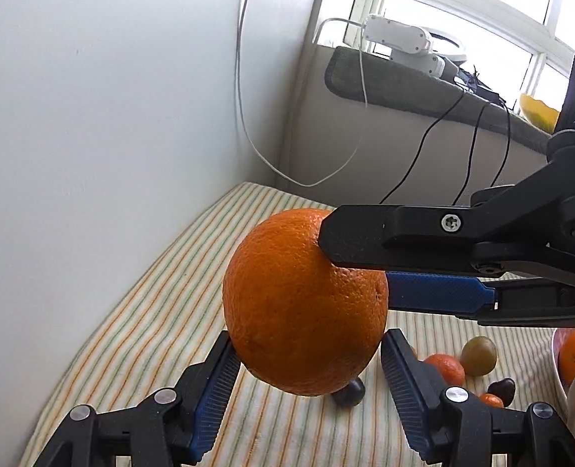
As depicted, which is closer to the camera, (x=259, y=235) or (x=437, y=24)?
(x=259, y=235)

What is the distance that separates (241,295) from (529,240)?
8.9 centimetres

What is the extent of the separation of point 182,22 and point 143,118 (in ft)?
0.253

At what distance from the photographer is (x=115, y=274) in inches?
8.28

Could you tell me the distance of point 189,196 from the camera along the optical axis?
293 millimetres

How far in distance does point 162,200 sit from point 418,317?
25.4 cm

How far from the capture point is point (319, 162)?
1.751 feet

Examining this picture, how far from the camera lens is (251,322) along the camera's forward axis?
0.095 meters

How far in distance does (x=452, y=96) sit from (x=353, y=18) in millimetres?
814

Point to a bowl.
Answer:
(560, 386)

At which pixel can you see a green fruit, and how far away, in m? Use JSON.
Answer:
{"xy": [478, 355], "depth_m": 0.204}

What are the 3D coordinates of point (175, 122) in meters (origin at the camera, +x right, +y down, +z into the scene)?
(-0.092, -0.091, 0.226)

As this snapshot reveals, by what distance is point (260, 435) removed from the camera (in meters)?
0.156

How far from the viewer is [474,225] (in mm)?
70

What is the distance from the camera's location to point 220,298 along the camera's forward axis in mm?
241

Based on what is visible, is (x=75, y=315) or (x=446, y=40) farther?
(x=446, y=40)

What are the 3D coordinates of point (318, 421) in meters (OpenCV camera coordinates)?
(0.018, 0.119, 0.167)

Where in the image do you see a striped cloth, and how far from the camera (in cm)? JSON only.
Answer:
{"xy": [327, 464], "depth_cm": 14.4}

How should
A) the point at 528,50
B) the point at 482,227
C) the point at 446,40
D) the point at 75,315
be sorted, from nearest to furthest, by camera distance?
1. the point at 482,227
2. the point at 75,315
3. the point at 446,40
4. the point at 528,50

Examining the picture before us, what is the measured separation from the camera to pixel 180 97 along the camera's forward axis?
0.218 metres
